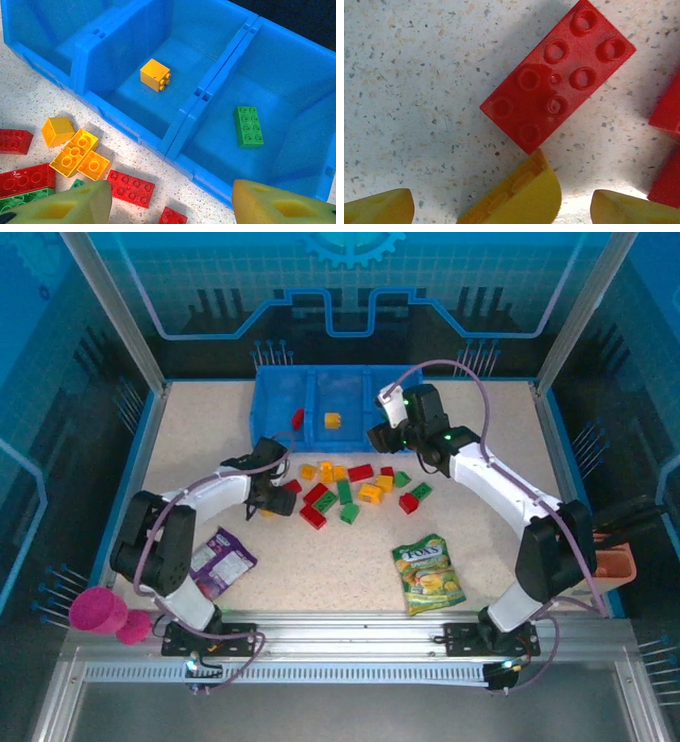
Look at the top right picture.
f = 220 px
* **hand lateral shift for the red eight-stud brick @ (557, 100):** 1 inch to the right.
